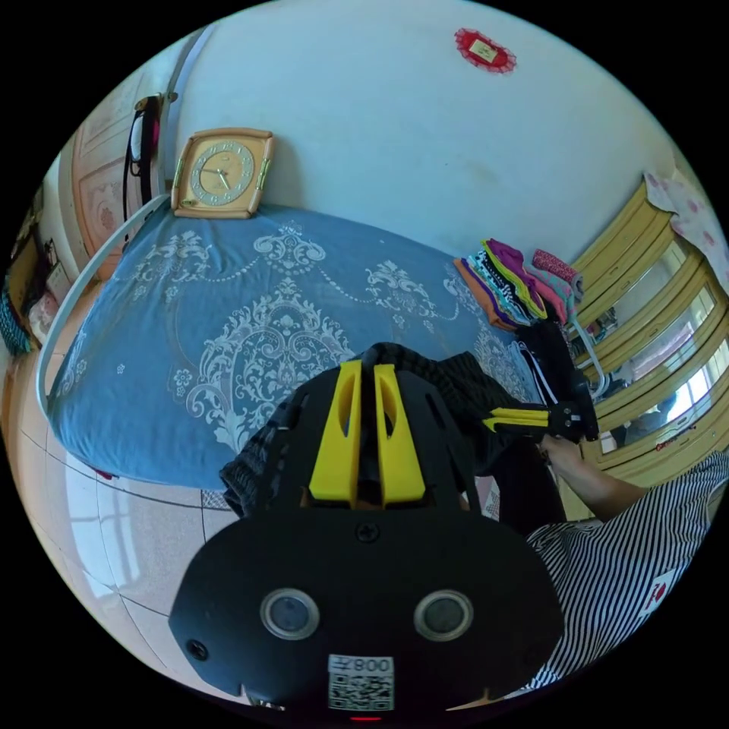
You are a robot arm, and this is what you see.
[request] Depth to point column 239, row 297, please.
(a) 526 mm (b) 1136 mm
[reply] a
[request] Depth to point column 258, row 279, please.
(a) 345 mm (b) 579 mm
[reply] b
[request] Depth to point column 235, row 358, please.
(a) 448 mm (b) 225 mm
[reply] a
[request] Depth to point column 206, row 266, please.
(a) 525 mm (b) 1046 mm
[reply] a
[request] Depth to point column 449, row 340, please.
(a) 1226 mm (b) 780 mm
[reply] b
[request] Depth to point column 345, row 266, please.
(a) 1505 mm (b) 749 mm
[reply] b
